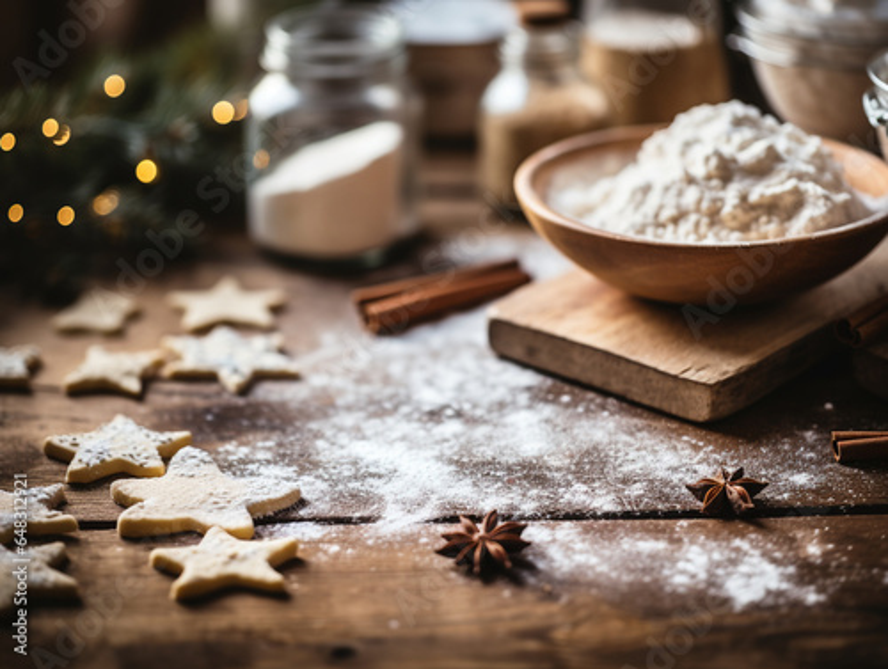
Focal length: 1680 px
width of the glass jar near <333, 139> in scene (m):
0.080
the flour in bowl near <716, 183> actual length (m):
0.117
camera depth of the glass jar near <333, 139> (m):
0.810
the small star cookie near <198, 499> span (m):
0.066
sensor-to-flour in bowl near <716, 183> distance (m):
0.673
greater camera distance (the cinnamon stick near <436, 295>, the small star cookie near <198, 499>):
cinnamon stick
